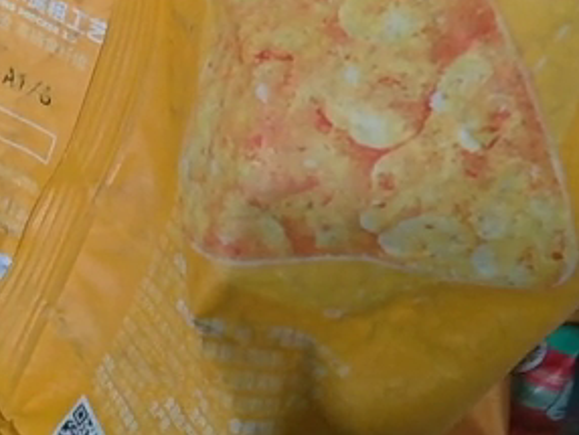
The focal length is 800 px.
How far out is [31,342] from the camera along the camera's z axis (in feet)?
0.38

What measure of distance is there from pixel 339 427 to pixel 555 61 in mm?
48

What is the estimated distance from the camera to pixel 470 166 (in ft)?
0.26

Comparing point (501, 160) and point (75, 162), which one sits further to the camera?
point (75, 162)

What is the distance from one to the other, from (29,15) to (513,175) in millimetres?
70

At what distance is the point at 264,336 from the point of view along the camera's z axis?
9.1 centimetres

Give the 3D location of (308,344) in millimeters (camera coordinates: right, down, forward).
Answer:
(2, 15, 91)

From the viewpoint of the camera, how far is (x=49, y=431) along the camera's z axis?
115 millimetres

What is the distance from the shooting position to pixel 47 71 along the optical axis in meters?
0.11

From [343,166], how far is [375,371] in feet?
0.08

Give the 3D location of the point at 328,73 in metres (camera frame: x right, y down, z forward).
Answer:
(0.004, -0.015, 0.084)

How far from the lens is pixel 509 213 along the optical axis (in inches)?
3.14

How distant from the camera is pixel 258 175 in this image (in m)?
0.09

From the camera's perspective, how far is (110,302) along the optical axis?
10.9 centimetres

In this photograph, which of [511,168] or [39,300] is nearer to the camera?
[511,168]

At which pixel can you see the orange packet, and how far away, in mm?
[355,132], 82 mm

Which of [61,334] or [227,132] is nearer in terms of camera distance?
[227,132]
